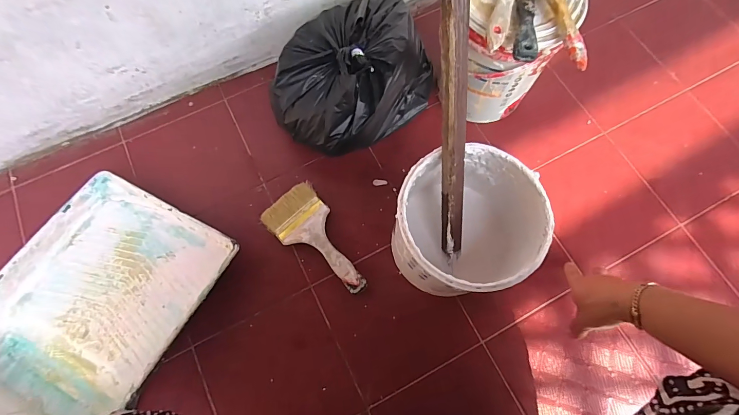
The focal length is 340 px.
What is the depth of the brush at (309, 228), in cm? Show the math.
Opposite edges: (282, 195), (359, 292)
True span across the line of sight: about 20.5 cm
Apparent span = sqrt((359 - 282)^2 + (292 - 195)^2) = 124 px
Distance = focal length * true span / apparent span = 340 * 20.5 / 124 = 56.2 cm
